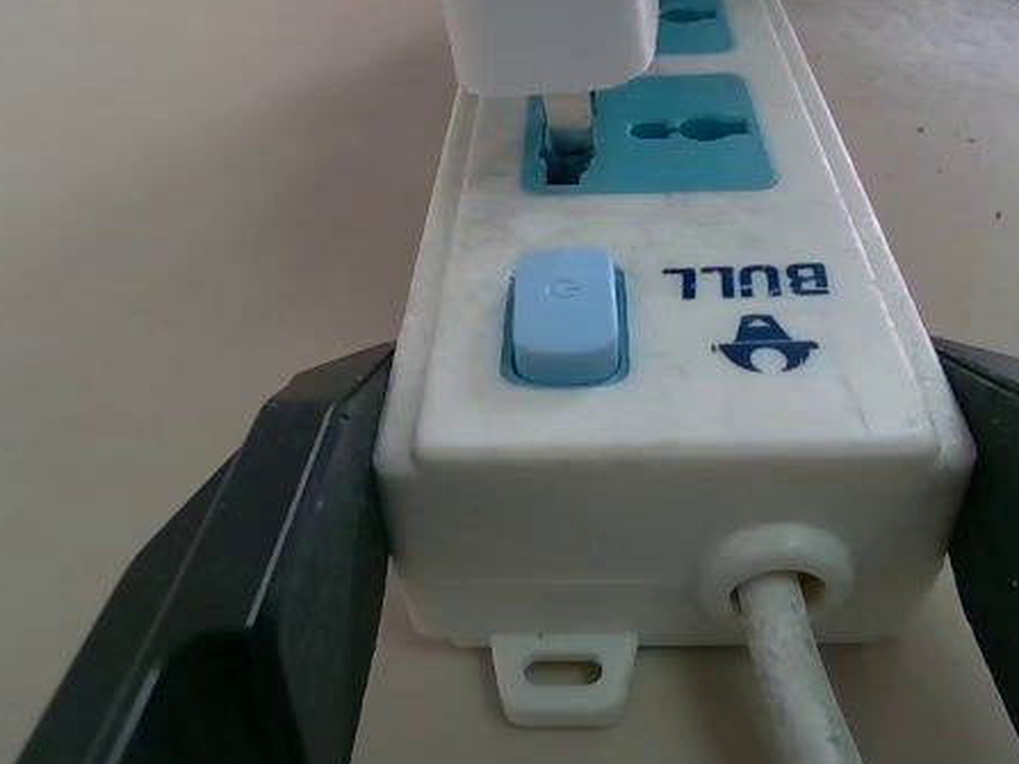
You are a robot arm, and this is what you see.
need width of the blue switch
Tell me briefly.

Probably around 0.012 m.

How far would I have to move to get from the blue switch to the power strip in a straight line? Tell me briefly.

They're about 0.012 m apart.

